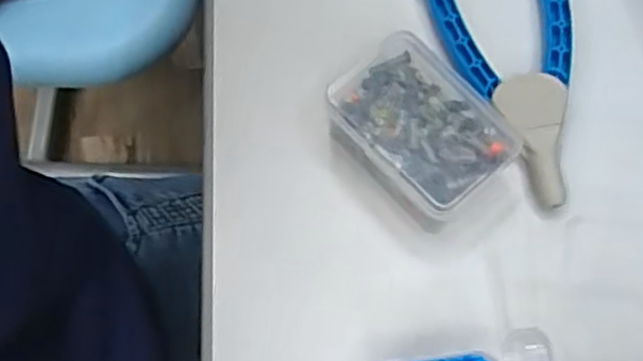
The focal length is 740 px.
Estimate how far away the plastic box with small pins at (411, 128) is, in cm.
31.9
